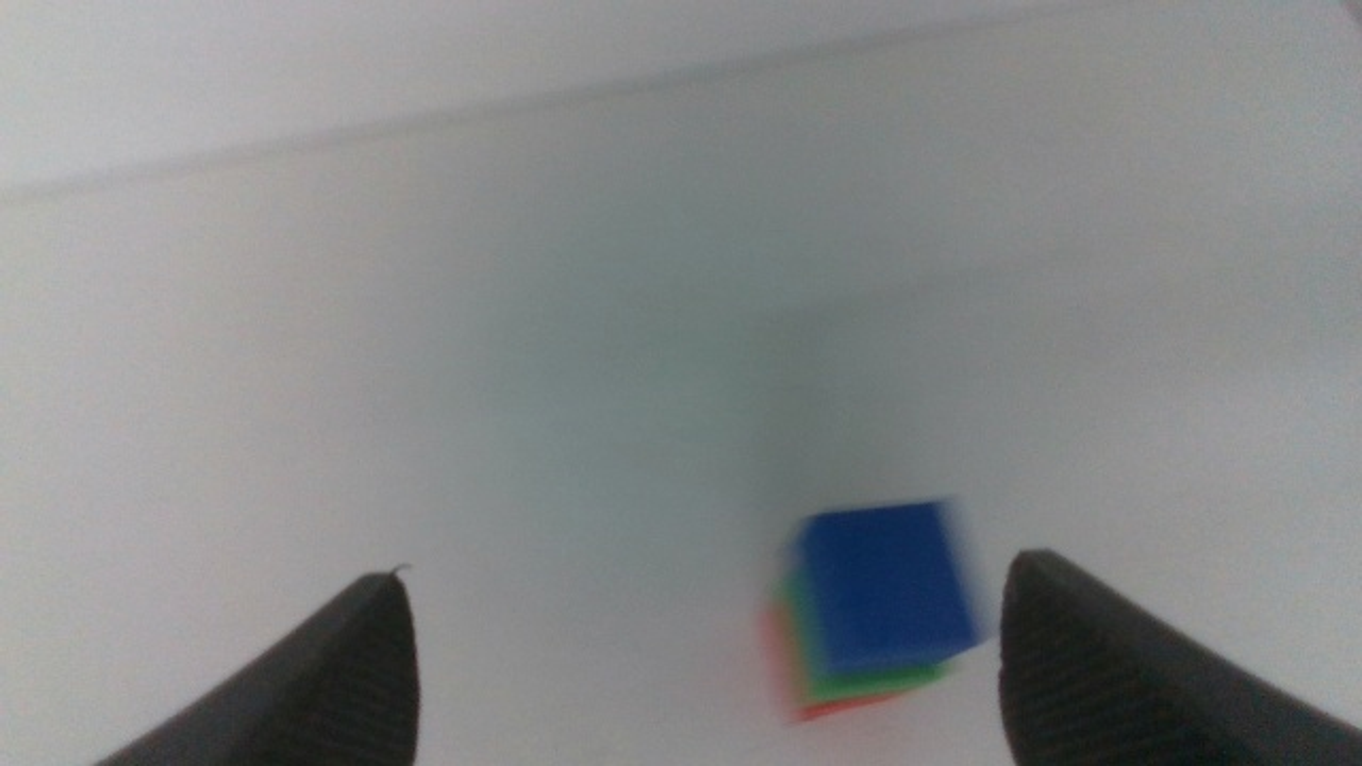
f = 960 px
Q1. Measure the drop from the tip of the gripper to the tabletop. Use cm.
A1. 35.0 centimeters

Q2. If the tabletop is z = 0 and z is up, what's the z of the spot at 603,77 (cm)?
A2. 2.1 centimeters

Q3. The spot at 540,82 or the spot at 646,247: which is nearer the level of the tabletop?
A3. The spot at 646,247

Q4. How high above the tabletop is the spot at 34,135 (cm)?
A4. 4.9 centimeters

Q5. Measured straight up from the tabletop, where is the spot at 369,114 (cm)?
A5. 2.7 centimeters

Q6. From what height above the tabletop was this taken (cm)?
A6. 47.1 centimeters

